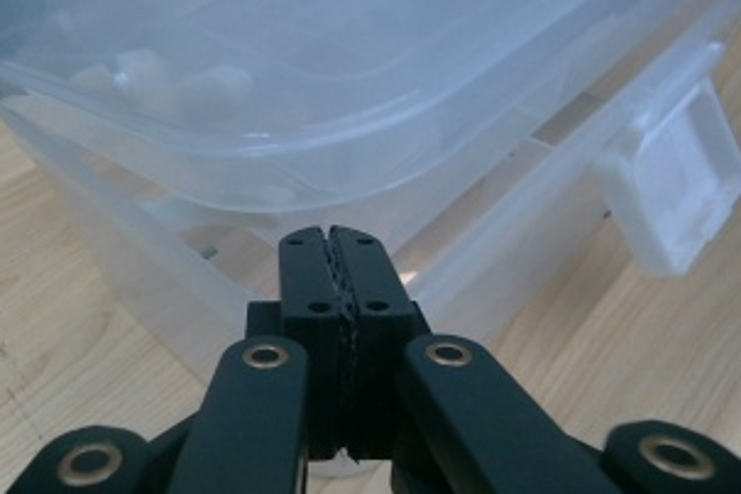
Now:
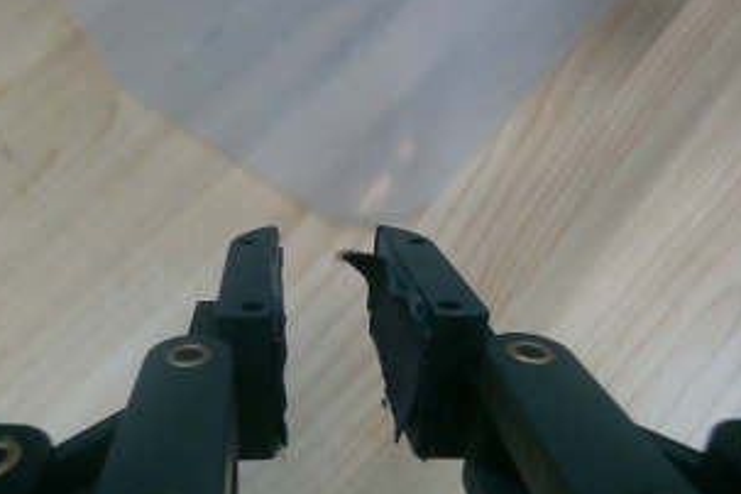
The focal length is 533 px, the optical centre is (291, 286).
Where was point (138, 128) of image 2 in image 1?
[127, 341]
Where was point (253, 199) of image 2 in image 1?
hidden
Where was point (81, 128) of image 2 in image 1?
[75, 333]
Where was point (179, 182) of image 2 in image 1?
[158, 404]
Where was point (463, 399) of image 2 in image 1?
on the gripper
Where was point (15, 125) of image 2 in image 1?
[15, 322]
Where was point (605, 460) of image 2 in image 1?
on the gripper
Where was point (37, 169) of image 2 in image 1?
[28, 372]
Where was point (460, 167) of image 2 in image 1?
hidden
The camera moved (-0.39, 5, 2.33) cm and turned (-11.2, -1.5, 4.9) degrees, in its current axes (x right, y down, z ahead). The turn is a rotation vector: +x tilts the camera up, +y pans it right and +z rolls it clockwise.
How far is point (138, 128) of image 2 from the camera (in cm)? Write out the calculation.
Same point in image 1: (127, 341)
Lens distortion: small
Corrected for the turn = (127, 341) rotated by (11.2, 1.5, -4.9) degrees = (144, 250)
Shift in y = 250 - 128 = 122 px
Pixels from centre = 250 - 286 = -36 px
Depth = (focal length · move down - pixels from centre · move ahead) / shift = (533 · 5 - (-36) · 2.33) / 122 = (2665 - (-83.88)) / 122 = 2748.88 / 122 = 22.5 cm
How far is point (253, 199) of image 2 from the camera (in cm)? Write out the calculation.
Same point in image 1: hidden, so can't triangulate
Depth ≈ 19.6 cm
